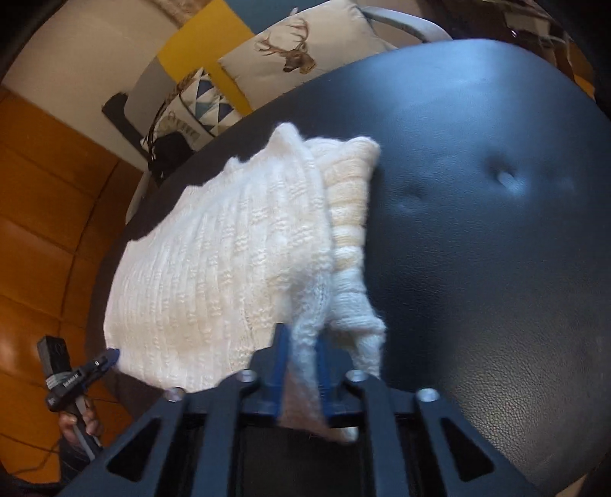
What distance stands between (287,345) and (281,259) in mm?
47

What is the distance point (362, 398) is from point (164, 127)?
1.071 metres

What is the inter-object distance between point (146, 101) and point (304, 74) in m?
0.788

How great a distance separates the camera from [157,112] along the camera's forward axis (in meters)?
0.735

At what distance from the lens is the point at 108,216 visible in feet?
3.680

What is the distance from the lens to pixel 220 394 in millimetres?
62

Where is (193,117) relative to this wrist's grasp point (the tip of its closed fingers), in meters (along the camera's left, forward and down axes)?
(0.401, 0.548, -0.582)

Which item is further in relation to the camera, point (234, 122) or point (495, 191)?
point (234, 122)

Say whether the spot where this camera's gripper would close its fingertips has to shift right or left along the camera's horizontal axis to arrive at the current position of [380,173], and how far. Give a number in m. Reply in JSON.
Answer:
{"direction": "right", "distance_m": 0.063}

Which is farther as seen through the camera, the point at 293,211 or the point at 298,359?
the point at 293,211

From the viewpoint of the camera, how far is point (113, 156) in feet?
3.815

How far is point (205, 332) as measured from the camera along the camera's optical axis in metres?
0.139

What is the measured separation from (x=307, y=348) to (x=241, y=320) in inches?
1.86

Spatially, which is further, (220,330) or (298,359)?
(220,330)

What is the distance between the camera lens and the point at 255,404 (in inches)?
2.43

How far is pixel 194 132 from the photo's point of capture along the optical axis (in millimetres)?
726

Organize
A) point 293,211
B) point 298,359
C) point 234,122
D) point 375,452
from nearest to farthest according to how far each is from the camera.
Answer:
point 375,452
point 298,359
point 293,211
point 234,122

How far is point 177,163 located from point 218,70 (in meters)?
0.388

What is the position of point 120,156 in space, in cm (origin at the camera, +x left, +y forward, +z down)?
(133.7, 121.9, -80.3)

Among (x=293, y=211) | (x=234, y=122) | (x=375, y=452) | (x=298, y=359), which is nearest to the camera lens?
(x=375, y=452)

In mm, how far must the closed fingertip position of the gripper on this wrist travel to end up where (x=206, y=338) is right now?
64

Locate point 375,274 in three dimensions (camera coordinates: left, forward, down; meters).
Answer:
(-0.048, 0.146, 0.006)

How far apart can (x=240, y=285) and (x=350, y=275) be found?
0.062 metres

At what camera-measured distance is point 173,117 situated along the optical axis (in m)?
0.685

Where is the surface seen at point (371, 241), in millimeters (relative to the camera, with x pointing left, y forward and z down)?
(-48, 155, -16)

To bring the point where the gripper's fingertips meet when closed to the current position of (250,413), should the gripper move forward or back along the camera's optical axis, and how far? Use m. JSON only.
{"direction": "back", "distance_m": 0.071}

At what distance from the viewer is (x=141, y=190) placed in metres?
0.849
